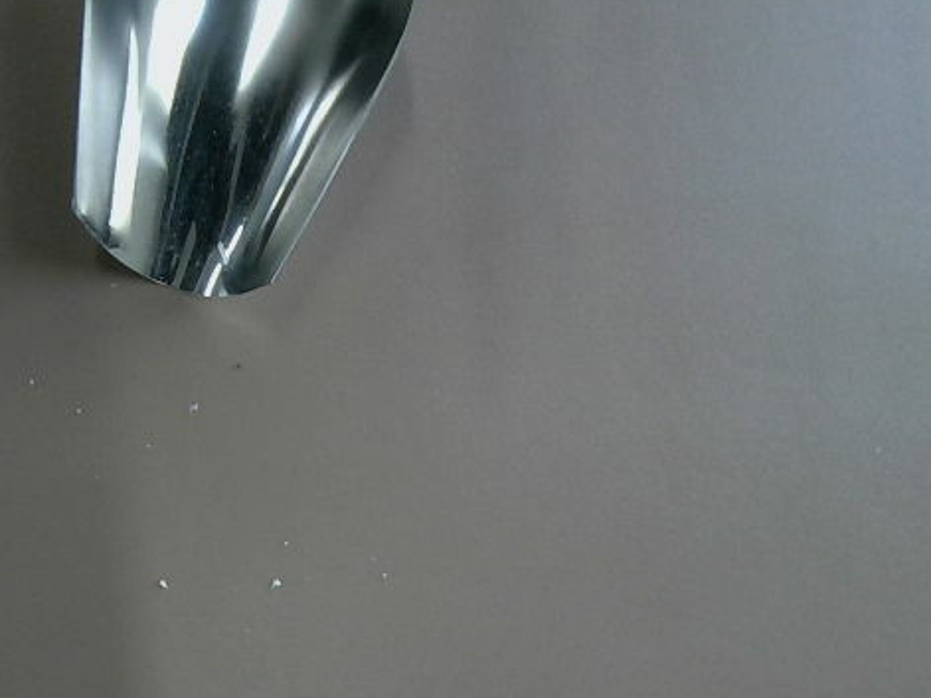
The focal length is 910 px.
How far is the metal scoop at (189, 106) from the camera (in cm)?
27.8
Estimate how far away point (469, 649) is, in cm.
32.6
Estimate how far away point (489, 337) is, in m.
0.319
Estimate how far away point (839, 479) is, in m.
0.328
